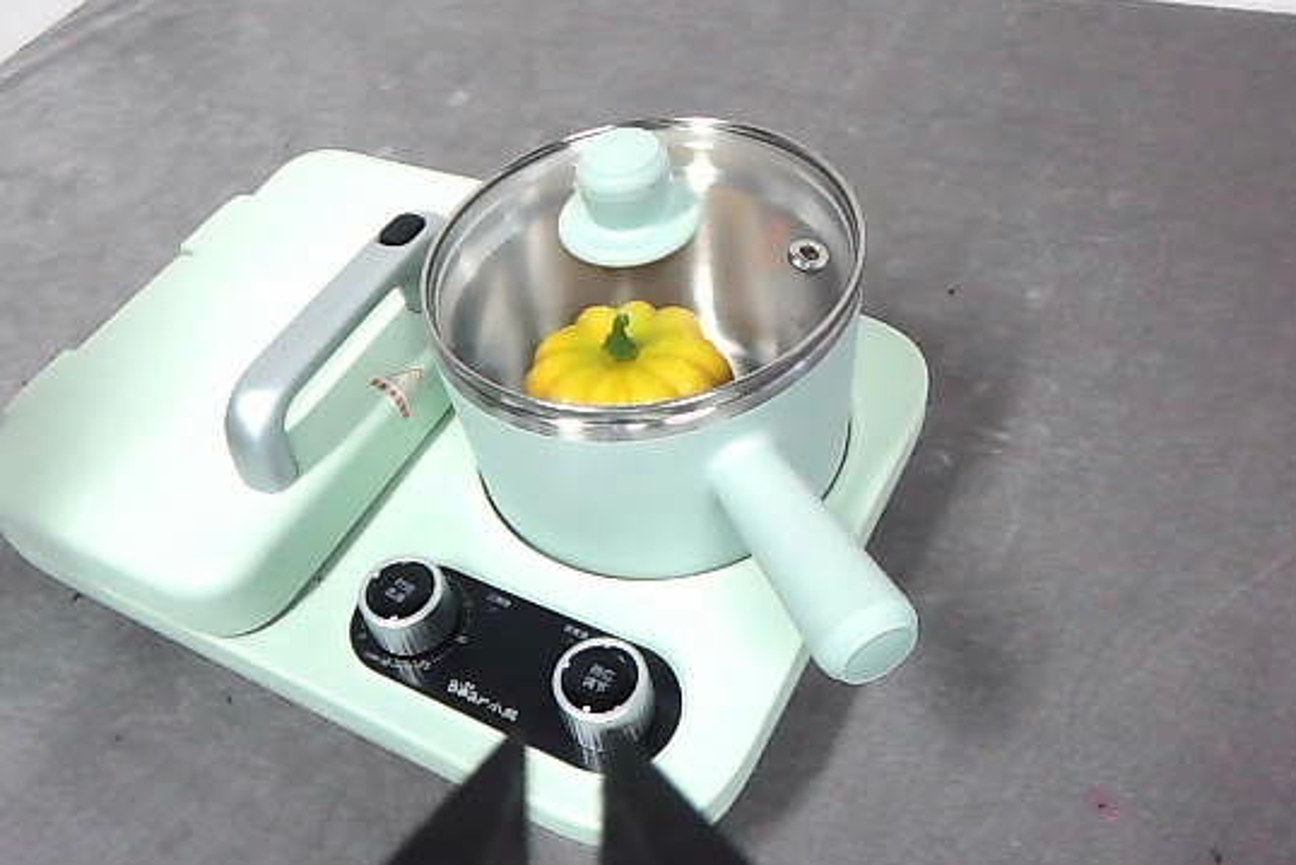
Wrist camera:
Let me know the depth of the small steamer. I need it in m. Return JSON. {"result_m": 0.366}
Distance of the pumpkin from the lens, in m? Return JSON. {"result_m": 0.395}
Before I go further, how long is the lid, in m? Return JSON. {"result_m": 0.146}
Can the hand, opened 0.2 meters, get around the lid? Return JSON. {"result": true}
